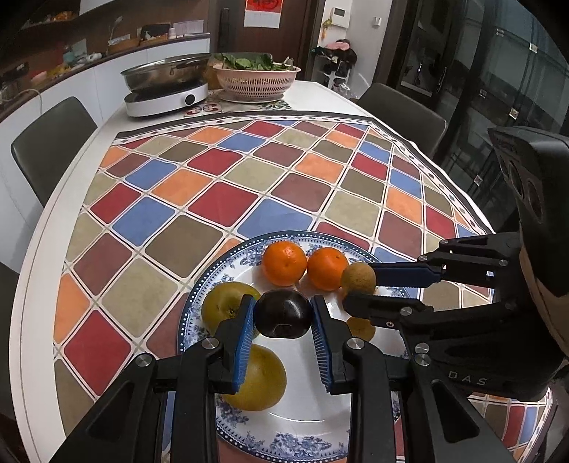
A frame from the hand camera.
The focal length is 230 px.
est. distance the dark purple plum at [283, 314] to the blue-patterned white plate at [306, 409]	11 cm.
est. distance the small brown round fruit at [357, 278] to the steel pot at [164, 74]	58 cm.
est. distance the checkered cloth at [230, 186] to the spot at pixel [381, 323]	25 cm.
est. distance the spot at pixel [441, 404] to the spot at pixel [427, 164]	57 cm.
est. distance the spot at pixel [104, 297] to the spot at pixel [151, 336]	7 cm.
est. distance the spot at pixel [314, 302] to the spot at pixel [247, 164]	28 cm.
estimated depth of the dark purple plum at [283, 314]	10 cm.
